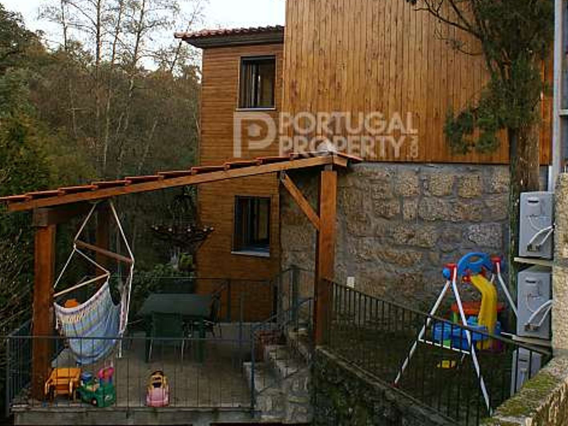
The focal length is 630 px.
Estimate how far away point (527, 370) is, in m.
4.625
